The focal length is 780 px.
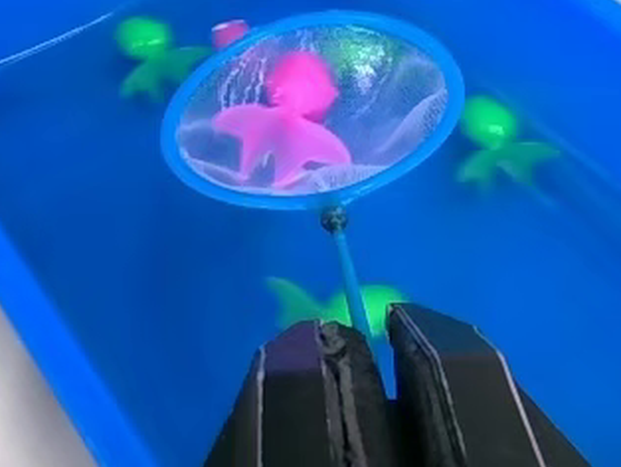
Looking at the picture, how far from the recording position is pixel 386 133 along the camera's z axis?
193mm

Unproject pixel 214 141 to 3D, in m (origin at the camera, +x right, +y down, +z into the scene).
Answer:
(-0.024, -0.023, 0.196)

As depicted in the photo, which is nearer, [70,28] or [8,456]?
[8,456]

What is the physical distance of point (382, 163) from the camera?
18.6 centimetres

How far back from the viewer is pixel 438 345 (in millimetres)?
76

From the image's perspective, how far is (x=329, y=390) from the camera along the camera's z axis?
7.2cm

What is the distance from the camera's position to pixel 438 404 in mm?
67

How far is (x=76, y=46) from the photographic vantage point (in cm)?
28.7

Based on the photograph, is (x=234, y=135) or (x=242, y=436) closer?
(x=242, y=436)

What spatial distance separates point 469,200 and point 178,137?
91mm

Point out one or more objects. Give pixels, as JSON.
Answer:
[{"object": "small net", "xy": [315, 107]}]

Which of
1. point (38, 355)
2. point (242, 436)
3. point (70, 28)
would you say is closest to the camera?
point (242, 436)

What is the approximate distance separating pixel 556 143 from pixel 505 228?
0.108 ft

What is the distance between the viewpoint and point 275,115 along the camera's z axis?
0.199m

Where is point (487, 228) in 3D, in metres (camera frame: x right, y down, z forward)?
(0.052, -0.001, 0.231)

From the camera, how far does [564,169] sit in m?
0.237

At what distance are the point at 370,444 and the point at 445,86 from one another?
14.1 cm

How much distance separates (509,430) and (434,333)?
1.6 centimetres
